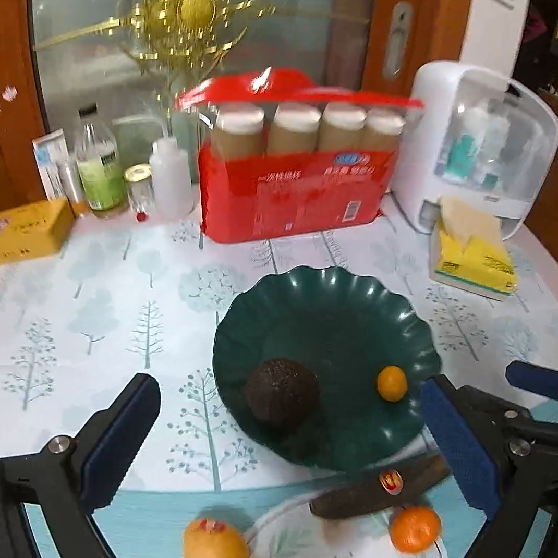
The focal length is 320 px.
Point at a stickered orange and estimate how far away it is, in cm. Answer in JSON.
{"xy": [216, 547], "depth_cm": 17.0}
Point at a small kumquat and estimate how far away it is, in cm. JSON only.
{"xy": [391, 384], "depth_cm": 29.0}
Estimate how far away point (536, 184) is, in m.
0.42
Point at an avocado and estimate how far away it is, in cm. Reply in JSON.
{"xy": [281, 399], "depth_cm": 24.9}
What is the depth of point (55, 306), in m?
0.35
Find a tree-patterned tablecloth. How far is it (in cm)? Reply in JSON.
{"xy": [80, 300], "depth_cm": 36.2}
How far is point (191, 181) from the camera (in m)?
0.51
